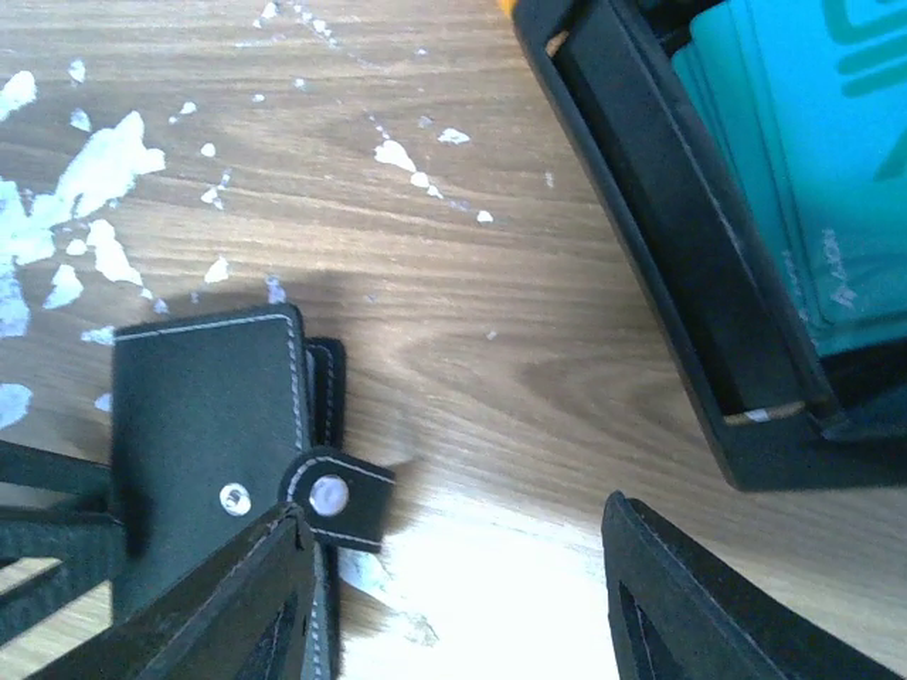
Relative to the gripper, how far over to the left or right is the card holder at (x=206, y=425) (inches)? Reply in plain English.
Looks like 2.8 in to the left.
How far ahead of the fingertips is the card holder at (x=206, y=425), measured along the gripper's pointing direction (inches)? Reply in plain English.
About 2.3 in along the axis.
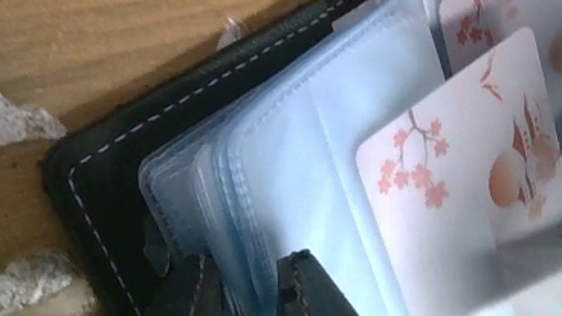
Relative to the gripper, how far over to the left or right is the card holder at (x=124, y=164) (inches)? Reply in plain English.
Looks like 0.7 in to the left.
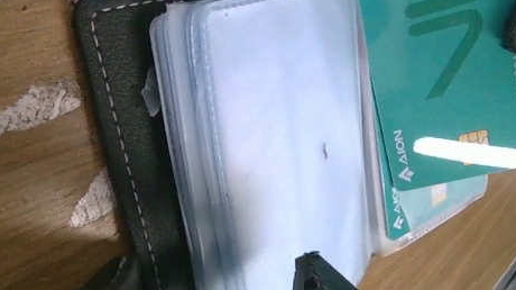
Relative to the gripper, how far over to the left or right is the held card at (x=461, y=42) (inches)? Reply in plain English.
Looks like 2.8 in to the right.
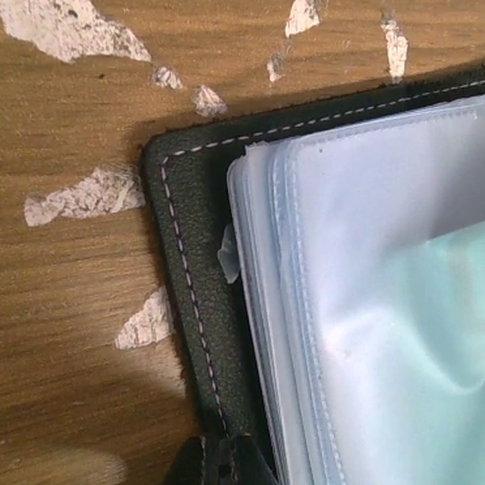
Relative to the gripper, how far over to the left or right is the black wallet at (x=187, y=293) (inches)? Reply in plain English.
Looks like 0.2 in to the left.
